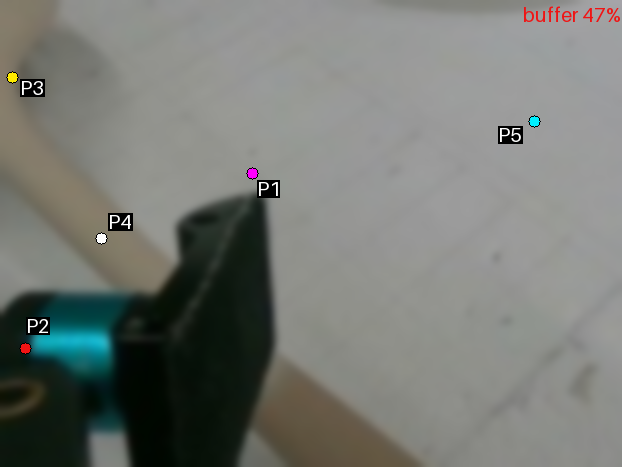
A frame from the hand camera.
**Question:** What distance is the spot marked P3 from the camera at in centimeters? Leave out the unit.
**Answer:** 20.4

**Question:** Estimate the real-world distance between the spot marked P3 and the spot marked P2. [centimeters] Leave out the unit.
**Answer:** 14.5

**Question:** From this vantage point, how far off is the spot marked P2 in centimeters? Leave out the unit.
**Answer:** 7.8

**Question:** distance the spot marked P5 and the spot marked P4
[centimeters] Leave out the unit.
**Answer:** 13.5

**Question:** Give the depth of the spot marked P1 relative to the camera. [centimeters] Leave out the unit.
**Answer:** 22.9

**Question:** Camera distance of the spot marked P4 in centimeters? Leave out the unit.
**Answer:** 19.3

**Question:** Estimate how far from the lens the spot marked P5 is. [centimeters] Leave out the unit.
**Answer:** 23.3

